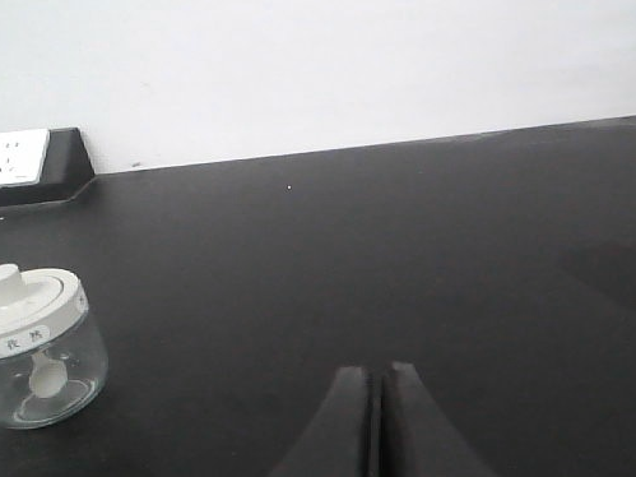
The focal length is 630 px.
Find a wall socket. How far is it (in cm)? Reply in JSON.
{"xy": [10, 157], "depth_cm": 80.3}
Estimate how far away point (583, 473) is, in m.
0.327
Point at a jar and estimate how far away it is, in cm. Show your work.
Pixel: (36, 351)
Endpoints: (37, 269), (37, 426)
Size in pixels = 426 - 269 = 157 px
True size ≈ 10.2 cm
Depth = focal length × true size / size in pixels = 630 × 10.2 / 157 = 40.9 cm
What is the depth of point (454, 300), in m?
0.489
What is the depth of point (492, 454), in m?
0.344
